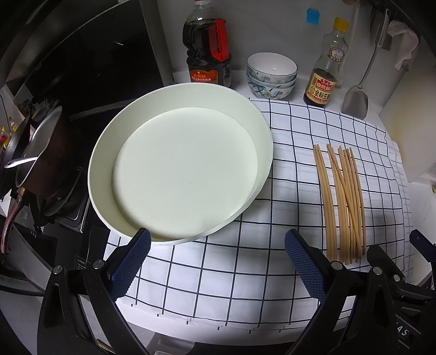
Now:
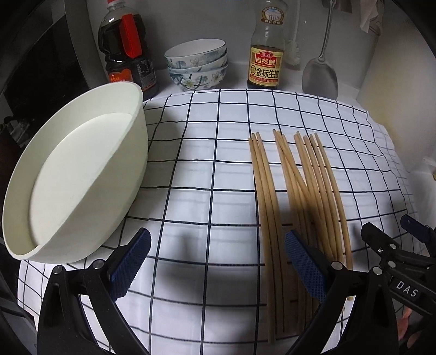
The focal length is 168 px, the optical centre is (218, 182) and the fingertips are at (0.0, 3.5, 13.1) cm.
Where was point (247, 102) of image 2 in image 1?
[309, 118]
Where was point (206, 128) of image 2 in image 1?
[285, 136]
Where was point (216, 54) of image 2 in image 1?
[292, 77]
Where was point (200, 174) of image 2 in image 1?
[289, 170]
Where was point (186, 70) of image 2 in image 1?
[269, 84]
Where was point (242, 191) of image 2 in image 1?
[312, 184]
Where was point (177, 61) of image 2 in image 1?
[263, 76]
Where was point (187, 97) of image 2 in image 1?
[266, 105]
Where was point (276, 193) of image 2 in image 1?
[330, 187]
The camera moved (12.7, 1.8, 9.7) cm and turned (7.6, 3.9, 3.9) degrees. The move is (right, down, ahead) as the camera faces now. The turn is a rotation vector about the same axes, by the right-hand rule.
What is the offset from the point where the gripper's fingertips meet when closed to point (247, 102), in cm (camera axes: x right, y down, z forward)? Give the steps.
Match in image 1: (309, 118)
Lens distortion: too large to triangulate
Depth ≈ 25.2 cm
Right of the camera ≈ 4.9 cm
Down from the camera ≈ -13.3 cm
Offset = (right, down, depth) − fingertips = (4.9, -13.3, 25.2) − (0.0, 3.5, 13.1) = (4.9, -16.8, 12.1) cm
Between the fingers? no
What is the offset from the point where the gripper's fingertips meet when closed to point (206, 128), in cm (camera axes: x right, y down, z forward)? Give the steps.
Match in image 1: (285, 136)
Lens distortion: too large to triangulate
Depth ≈ 23.4 cm
Right of the camera ≈ -1.7 cm
Down from the camera ≈ -7.8 cm
Offset = (right, down, depth) − fingertips = (-1.7, -7.8, 23.4) − (0.0, 3.5, 13.1) = (-1.7, -11.3, 10.3) cm
Between the fingers? no
